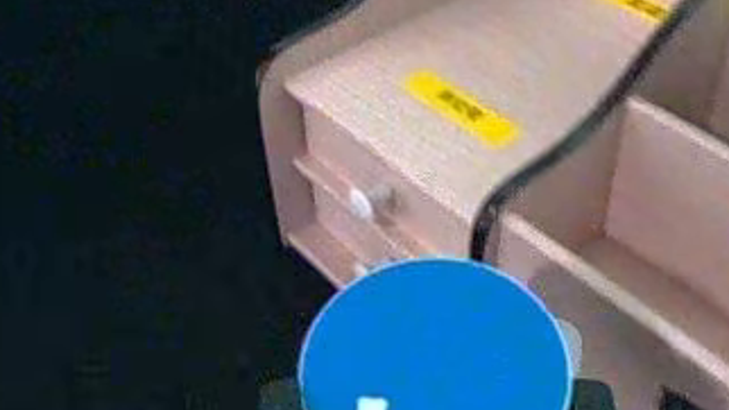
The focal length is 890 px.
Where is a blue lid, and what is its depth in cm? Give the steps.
Position in the image: (433, 363)
Edges: (299, 378), (569, 378)
Apparent size = 569 - 299 = 270 px
True size ~ 4.4 cm
Depth = focal length * true size / apparent size = 890 * 4.4 / 270 = 14.5 cm
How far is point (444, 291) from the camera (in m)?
0.154
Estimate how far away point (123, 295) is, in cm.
36.6
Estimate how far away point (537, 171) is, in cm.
27.0
